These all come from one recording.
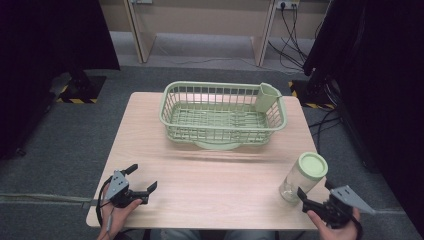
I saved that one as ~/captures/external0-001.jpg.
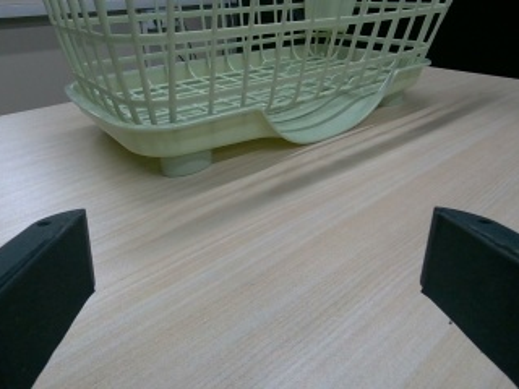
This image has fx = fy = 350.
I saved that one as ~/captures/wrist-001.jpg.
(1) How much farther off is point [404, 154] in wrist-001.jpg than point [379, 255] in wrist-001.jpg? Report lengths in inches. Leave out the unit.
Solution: 4.8
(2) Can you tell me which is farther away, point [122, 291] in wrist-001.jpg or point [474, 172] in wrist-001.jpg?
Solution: point [474, 172] in wrist-001.jpg
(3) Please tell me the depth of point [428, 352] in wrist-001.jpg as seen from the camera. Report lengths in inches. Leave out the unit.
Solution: 6.2
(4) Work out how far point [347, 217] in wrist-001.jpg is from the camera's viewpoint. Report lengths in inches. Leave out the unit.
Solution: 9.6
